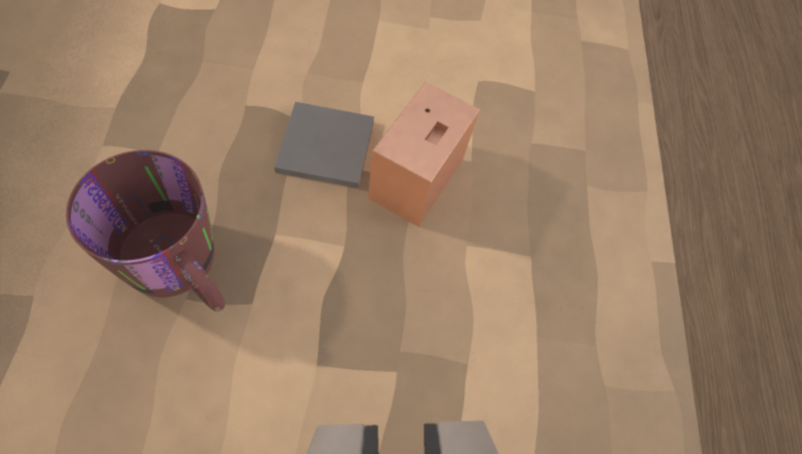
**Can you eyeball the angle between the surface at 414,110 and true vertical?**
90°

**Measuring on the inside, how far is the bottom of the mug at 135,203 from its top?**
7.5 cm

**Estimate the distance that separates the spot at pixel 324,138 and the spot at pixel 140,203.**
15.8 cm

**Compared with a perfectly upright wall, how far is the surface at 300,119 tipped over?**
90°

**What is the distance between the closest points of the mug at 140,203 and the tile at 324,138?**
7.3 cm

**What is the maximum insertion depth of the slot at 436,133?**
0.7 cm

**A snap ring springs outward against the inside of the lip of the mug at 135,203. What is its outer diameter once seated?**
8.2 cm

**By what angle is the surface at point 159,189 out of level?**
84°

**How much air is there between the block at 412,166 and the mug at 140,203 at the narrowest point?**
12.3 cm

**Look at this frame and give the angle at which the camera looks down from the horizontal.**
62°

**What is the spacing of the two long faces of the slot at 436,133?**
1.0 cm

